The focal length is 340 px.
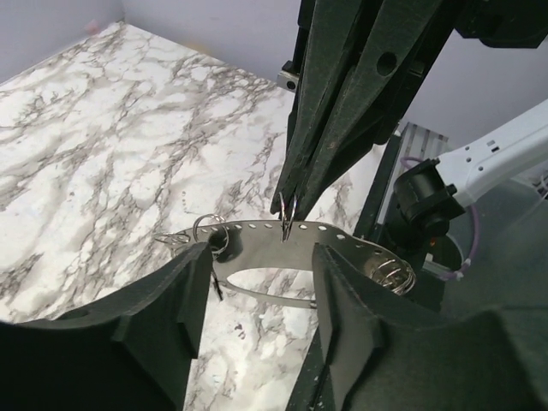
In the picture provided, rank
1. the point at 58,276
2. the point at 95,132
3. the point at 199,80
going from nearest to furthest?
the point at 58,276 → the point at 95,132 → the point at 199,80

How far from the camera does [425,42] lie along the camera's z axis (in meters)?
0.163

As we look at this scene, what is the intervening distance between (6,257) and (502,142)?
25.32 inches

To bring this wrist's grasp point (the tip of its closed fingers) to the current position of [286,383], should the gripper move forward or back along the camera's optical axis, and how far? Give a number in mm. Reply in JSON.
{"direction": "forward", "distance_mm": 255}

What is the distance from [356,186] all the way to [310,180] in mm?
476

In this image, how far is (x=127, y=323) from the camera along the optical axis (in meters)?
0.070

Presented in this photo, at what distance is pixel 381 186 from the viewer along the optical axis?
2.026 feet

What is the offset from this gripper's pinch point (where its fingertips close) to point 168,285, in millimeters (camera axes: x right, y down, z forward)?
(-24, 3, -53)

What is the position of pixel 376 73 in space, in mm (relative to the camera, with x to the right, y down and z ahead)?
(43, -59, 143)

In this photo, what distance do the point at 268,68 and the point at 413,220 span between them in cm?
52.1

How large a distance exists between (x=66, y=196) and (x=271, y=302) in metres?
0.350

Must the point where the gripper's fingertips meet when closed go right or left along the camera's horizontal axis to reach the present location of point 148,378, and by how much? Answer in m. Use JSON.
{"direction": "left", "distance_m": 0.025}

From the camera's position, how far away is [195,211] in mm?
525

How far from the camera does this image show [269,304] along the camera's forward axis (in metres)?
0.457

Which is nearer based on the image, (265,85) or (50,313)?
(50,313)

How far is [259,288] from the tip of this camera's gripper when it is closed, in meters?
0.333

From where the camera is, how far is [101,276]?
0.445 meters

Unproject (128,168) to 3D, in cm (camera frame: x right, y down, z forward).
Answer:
(-24.8, -6.9, 55.6)

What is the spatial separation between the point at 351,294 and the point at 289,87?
155 mm

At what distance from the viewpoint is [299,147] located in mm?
153

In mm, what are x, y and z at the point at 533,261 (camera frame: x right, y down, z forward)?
(438, 89, 566)

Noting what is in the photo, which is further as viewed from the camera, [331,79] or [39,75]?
[39,75]

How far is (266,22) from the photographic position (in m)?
0.704

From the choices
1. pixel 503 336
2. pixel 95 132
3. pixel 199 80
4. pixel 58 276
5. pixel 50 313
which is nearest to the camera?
pixel 503 336

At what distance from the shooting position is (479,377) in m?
0.039

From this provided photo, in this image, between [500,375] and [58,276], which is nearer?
[500,375]

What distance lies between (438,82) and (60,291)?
727mm
